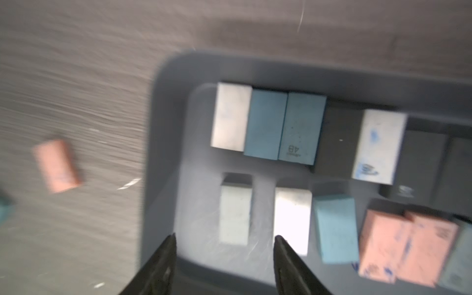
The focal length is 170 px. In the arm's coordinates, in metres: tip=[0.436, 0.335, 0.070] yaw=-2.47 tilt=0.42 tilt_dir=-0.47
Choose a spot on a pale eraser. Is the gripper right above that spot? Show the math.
Pale eraser: pixel (234, 214)
Spot straight below the gripper: (238, 212)
Offset right in the image ≈ -0.003 m
Offset up in the image ≈ -0.002 m
Image right, in the arm's axes = (cos(yaw), sin(yaw)) = (cos(-2.47), sin(-2.47)) = (-0.783, -0.622)
Image up, in the arm's axes = (-sin(yaw), cos(yaw)) = (0.622, -0.783)
Move = offset right × image right + offset up × image up = -0.003 × (-0.783, -0.622) + (-0.002) × (0.622, -0.783) = (0.001, 0.003) m
New position = tip + move = (0.436, 0.335) + (0.001, 0.003) = (0.437, 0.338) m
Distance to move = √(0.001² + 0.003²) = 0.003 m
Lined up (within 0.02 m)? 0.003 < 0.02, so yes
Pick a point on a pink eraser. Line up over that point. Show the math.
Pink eraser: pixel (57, 166)
Spot straight below the gripper: (238, 212)
Offset right in the image ≈ -0.172 m
Offset up in the image ≈ 0.028 m
Image right, in the arm's axes = (cos(yaw), sin(yaw)) = (cos(-2.47), sin(-2.47)) = (-0.783, -0.622)
Image up, in the arm's axes = (-sin(yaw), cos(yaw)) = (0.622, -0.783)
Move = offset right × image right + offset up × image up = -0.172 × (-0.783, -0.622) + 0.028 × (0.622, -0.783) = (0.152, 0.085) m
New position = tip + move = (0.436, 0.335) + (0.152, 0.085) = (0.588, 0.420) m
Distance to move = √(0.152² + 0.085²) = 0.174 m
Lined up before the move (within 0.02 m)? 0.174 ≥ 0.02, so no
